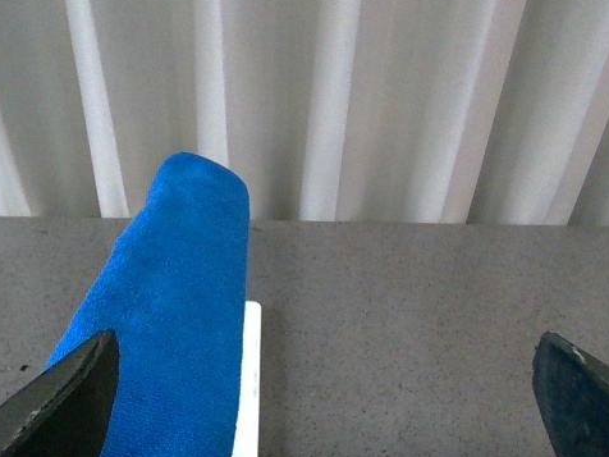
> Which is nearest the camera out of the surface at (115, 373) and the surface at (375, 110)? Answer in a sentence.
Between the surface at (115, 373) and the surface at (375, 110), the one more in the foreground is the surface at (115, 373).
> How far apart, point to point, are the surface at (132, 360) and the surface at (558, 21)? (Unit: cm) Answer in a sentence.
The actual distance between the surface at (132, 360) and the surface at (558, 21) is close to 63.9 centimeters.
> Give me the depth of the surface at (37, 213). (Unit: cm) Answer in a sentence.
In camera coordinates, the surface at (37, 213) has a depth of 70.6 centimeters.
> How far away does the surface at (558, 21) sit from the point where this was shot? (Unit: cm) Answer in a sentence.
From the viewpoint of this photo, the surface at (558, 21) is 64.2 centimeters away.
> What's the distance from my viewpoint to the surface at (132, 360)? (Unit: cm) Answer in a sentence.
Seen from the camera, the surface at (132, 360) lies at a depth of 25.2 centimeters.
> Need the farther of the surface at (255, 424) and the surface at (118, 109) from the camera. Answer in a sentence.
Of the two, the surface at (255, 424) and the surface at (118, 109), the farther is the surface at (118, 109).
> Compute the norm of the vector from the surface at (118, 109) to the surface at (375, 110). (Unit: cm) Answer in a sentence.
The distance separating the surface at (118, 109) and the surface at (375, 110) is roughly 32.3 centimeters.
